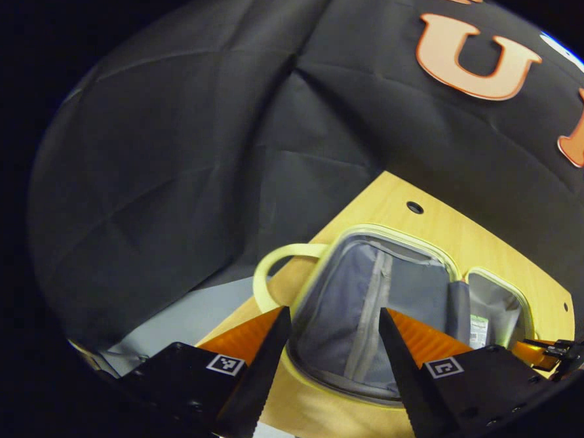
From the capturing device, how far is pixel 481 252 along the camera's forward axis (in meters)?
0.407

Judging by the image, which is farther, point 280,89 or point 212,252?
point 212,252

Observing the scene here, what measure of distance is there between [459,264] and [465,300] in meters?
0.201

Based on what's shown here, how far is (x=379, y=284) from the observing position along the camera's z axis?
287mm

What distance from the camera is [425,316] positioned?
23.2cm

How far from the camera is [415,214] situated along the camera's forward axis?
50.3 centimetres

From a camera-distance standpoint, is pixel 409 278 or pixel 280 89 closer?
pixel 409 278

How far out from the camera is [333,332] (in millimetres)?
226

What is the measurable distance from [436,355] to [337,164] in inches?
29.39

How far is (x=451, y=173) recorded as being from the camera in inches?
19.33

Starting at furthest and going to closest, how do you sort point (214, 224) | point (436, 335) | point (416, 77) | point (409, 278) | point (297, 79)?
point (214, 224) > point (297, 79) > point (416, 77) > point (409, 278) > point (436, 335)

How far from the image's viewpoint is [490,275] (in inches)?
10.35

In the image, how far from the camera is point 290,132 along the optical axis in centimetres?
72.6

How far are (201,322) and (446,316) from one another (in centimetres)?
95.4

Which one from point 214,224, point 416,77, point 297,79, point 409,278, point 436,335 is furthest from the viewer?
point 214,224

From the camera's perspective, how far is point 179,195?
0.610 metres

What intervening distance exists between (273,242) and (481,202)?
90.9 centimetres

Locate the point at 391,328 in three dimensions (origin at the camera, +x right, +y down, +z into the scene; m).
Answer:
(0.056, 0.076, 0.100)

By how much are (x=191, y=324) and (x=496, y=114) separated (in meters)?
1.415

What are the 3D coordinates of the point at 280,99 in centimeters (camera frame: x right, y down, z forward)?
(-6.9, -49.1, 65.4)

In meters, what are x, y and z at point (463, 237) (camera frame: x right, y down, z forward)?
(0.482, 0.061, 0.447)

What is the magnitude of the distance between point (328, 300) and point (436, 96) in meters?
0.620

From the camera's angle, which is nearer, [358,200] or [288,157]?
[358,200]
